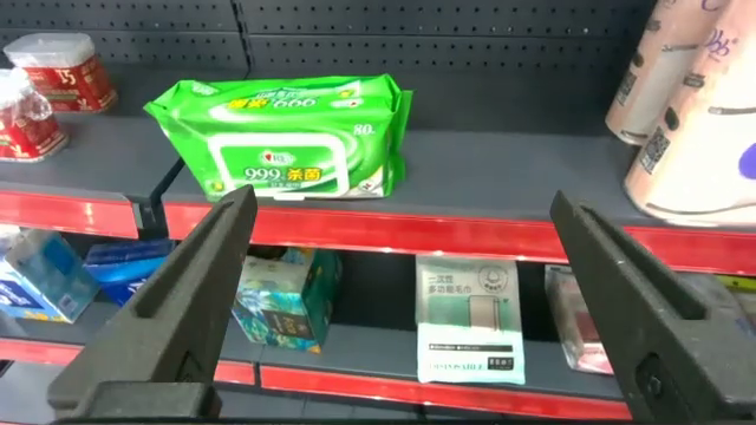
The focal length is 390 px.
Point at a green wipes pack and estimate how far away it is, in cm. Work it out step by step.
Location: (289, 139)
Endpoints: (170, 141), (402, 136)
Size in the image = sqrt((402 - 170)^2 + (141 - 136)^2) = 232 px
Physical size ≈ 19.7 cm
Depth = focal length * physical size / size in the image = 390 * 19.7 / 232 = 33.1 cm
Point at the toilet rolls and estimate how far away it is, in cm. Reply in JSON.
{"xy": [692, 118], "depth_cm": 28.8}
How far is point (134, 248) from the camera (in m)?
0.665
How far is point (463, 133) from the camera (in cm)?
45.3
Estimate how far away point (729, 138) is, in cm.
28.8
